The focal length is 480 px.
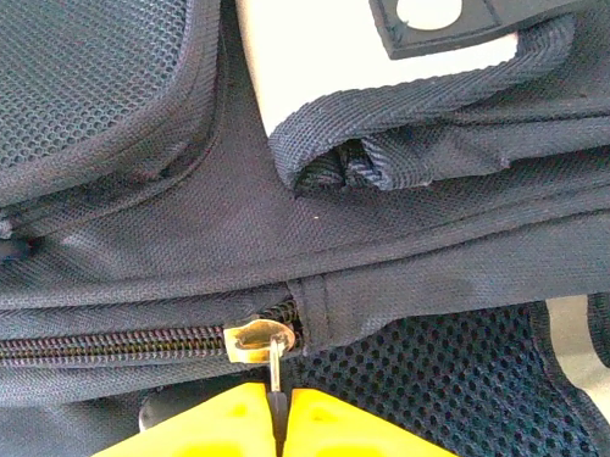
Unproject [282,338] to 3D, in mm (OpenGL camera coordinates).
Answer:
(-5, -23, -99)

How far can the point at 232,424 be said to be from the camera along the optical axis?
0.244 ft

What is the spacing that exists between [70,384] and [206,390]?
3.1 cm

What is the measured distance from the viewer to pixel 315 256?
103 millimetres

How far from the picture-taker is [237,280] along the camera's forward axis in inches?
3.95

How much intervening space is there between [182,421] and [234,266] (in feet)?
0.12

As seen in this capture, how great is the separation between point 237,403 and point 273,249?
0.03 meters

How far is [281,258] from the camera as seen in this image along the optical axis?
0.336ft

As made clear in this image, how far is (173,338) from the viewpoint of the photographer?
10.2 centimetres

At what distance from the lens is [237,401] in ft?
0.27

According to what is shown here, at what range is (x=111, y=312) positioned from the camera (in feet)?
0.34

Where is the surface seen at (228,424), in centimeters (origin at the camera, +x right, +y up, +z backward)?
(-1.2, -3.1, -7.4)

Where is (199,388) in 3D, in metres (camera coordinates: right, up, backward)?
(-0.026, -0.039, -0.115)

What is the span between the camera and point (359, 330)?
0.343 feet

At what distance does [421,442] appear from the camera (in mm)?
71
